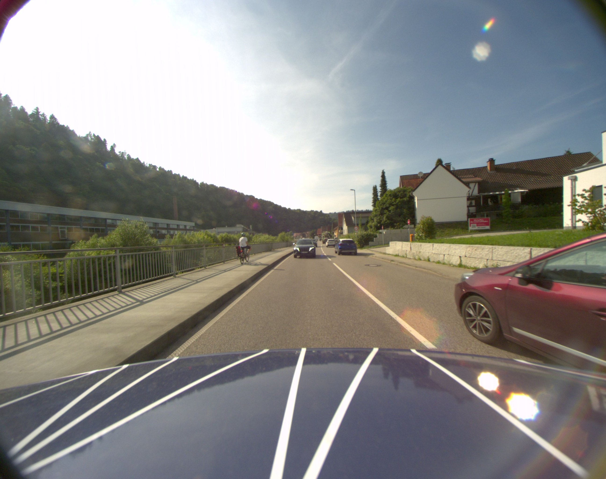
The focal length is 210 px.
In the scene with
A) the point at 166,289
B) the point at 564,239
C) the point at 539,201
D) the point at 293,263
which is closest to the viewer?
the point at 166,289

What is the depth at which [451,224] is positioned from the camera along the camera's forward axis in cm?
2641

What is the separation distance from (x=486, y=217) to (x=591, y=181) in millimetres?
18760

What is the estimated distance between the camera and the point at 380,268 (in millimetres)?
12086

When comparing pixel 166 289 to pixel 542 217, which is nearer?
pixel 166 289

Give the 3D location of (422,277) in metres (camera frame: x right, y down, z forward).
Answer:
(5.11, 1.51, 9.17)

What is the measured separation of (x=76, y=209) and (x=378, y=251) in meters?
65.7

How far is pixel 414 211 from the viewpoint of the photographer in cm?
2878

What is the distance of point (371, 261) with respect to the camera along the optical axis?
15.8 metres

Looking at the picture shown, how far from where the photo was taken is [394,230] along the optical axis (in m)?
28.7

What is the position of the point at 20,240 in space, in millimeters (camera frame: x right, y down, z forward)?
(-52295, -304, 39193)

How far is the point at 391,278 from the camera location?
9099mm

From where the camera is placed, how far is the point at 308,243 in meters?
20.5

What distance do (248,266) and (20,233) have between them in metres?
56.1

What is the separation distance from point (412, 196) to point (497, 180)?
13049 mm

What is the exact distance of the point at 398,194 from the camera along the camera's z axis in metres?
30.3

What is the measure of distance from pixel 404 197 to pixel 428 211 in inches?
156

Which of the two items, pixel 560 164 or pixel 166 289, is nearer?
pixel 166 289

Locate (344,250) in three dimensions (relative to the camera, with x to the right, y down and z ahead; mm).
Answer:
(3594, 797, 18830)

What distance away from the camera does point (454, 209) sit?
2682 centimetres

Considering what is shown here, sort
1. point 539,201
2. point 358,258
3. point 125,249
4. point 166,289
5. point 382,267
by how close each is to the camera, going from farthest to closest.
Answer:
1. point 125,249
2. point 539,201
3. point 358,258
4. point 382,267
5. point 166,289

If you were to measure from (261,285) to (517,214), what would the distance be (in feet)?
108

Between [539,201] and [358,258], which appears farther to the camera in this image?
[539,201]
